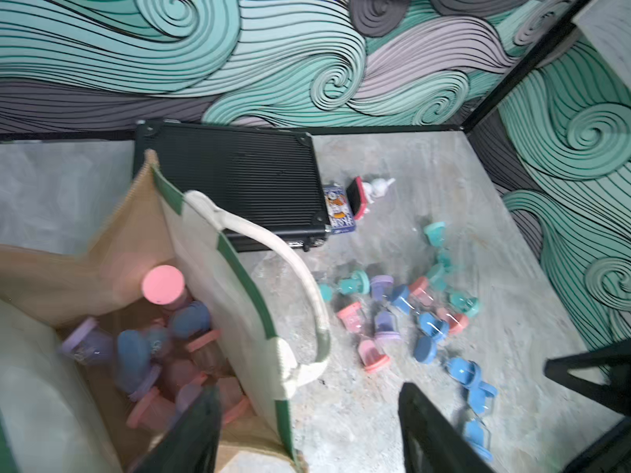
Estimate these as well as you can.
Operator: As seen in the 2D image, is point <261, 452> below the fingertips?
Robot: yes
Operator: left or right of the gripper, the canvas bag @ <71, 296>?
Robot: left
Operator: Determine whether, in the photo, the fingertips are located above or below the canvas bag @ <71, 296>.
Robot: below
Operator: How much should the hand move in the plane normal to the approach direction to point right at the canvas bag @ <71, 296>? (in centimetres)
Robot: 22.4 cm left, 6.8 cm down
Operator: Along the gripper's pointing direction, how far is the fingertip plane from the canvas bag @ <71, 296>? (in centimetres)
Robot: 13.9 cm
